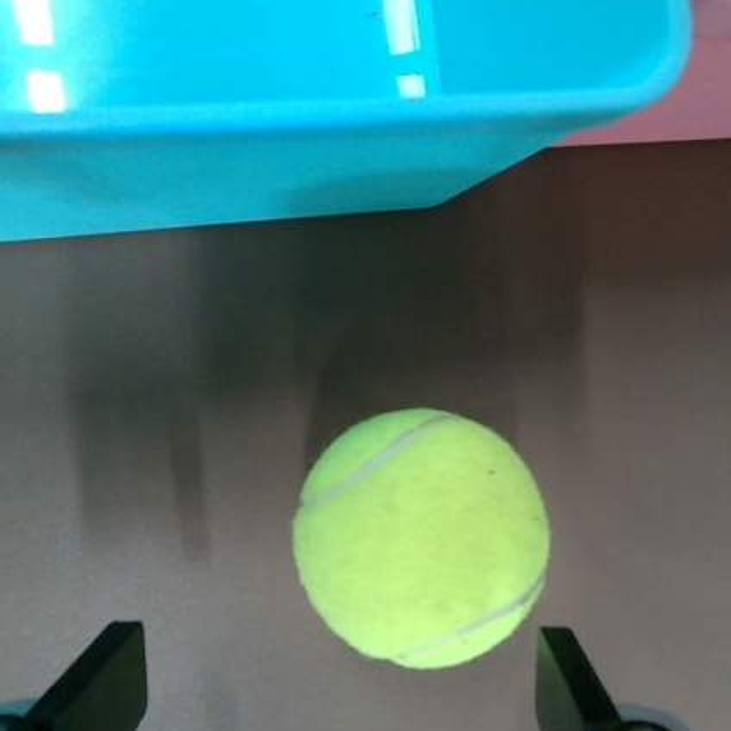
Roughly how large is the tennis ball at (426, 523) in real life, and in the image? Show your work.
True size ≈ 6.1 cm
Edges: (388, 661), (456, 415)
Apparent size = √((456 - 388)² + (661 - 415)²) = 255 px
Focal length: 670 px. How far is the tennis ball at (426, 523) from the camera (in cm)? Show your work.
Distance from the camera = focal length × true size / apparent size = 670 × 6.1 / 255 = 16.0 cm
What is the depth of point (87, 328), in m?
0.190
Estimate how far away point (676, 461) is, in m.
0.228
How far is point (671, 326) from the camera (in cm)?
22.7
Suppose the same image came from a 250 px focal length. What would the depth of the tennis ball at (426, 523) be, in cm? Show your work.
Distance from the camera = focal length × true size / apparent size = 250 × 6.1 / 255 = 6.0 cm
